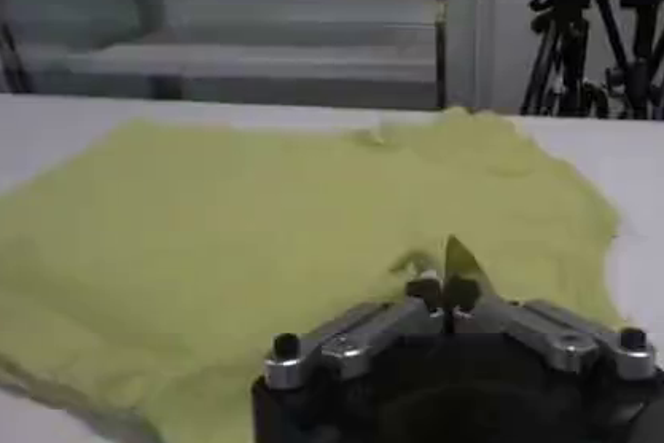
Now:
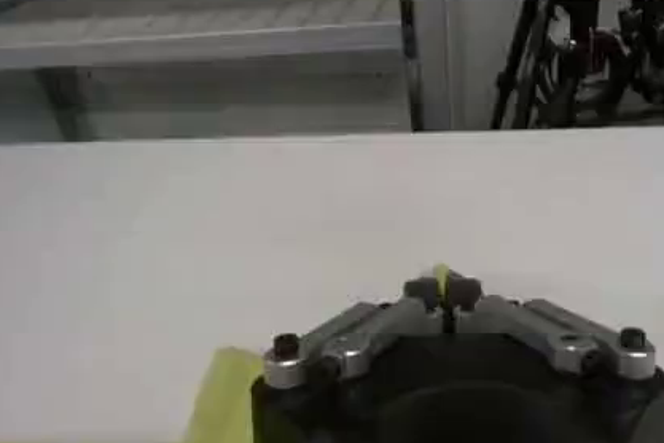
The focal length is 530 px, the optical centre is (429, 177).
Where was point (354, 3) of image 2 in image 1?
[403, 49]
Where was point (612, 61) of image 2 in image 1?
[597, 104]
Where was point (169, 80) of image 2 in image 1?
[250, 99]
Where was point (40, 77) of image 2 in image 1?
[154, 86]
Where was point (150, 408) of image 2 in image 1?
[292, 192]
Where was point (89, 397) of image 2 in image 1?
[264, 188]
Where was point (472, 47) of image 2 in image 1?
[496, 94]
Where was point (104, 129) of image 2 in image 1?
hidden
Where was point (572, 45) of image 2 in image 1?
[563, 91]
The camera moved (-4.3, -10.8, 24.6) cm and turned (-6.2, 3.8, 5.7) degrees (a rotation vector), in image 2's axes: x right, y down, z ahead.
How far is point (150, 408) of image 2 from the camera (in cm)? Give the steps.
Same point in image 1: (292, 192)
Lens distortion: small
Corrected for the turn = (292, 192) rotated by (6.2, -3.8, -5.7) degrees = (253, 150)
Disparity in y = 150 − 408 = -258 px
Pixels from centre = 150 − 177 = -27 px
Depth = (focal length × move down − pixels from centre × move ahead) ÷ disparity = (530 × (-10.8) − (-27) × 24.6) ÷ (-258) = (-5724 − (-664.2)) ÷ (-258) = -5059.8 ÷ (-258) = 19.6 cm
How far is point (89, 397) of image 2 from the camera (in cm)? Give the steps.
Same point in image 1: (264, 188)
Lens distortion: small
Corrected for the turn = (264, 188) rotated by (6.2, -3.8, -5.7) degrees = (223, 149)
Disparity in y = 149 − 397 = -248 px
Pixels from centre = 149 − 177 = -28 px
Depth = (focal length × move down − pixels from centre × move ahead) ÷ disparity = (530 × (-10.8) − (-28) × 24.6) ÷ (-248) = (-5724 − (-688.8)) ÷ (-248) = -5035.2 ÷ (-248) = 20.3 cm
